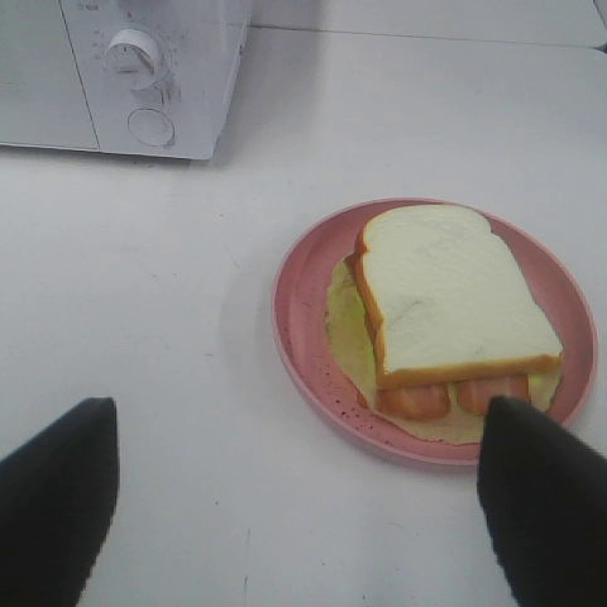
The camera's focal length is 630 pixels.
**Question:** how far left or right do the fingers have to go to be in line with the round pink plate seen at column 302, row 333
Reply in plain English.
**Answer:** From here, 0.007 m to the right.

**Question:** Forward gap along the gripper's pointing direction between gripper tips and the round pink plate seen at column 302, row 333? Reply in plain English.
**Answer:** 0.280 m from the fingertips.

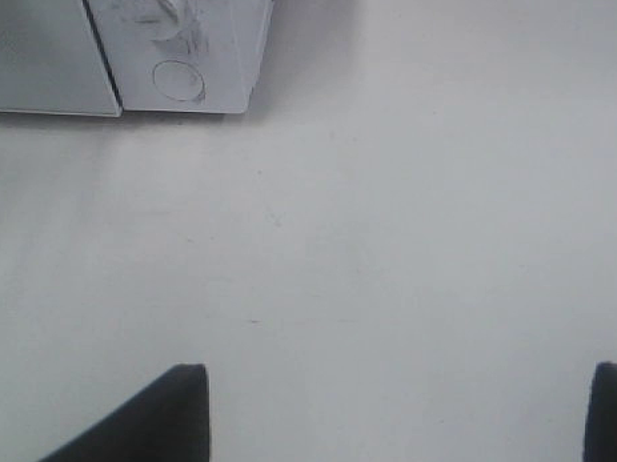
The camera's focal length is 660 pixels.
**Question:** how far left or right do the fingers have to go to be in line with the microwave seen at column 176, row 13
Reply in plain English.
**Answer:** From here, 0.136 m to the left.

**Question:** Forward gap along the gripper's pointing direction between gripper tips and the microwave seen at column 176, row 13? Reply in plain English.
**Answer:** 0.354 m from the fingertips.

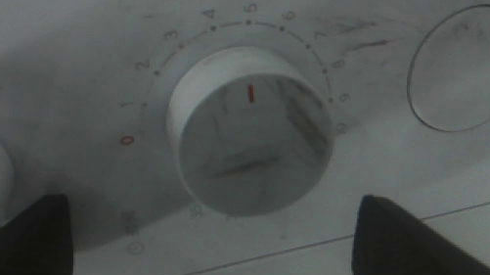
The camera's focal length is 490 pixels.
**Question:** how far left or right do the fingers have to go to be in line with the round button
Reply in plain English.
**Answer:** From here, 0.068 m to the right.

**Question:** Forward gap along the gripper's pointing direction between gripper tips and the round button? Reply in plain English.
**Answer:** 0.023 m from the fingertips.

